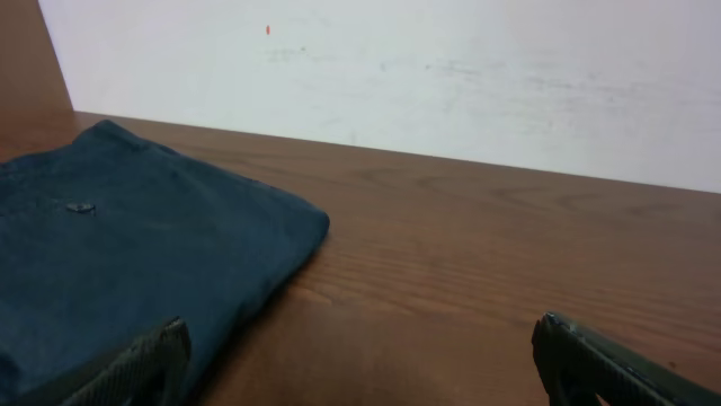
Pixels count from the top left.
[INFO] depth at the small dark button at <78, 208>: 256 millimetres
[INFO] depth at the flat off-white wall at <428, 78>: 550 millimetres
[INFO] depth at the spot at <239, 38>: 558 millimetres
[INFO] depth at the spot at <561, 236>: 448 millimetres
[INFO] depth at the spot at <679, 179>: 585 millimetres
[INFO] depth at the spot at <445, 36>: 520 millimetres
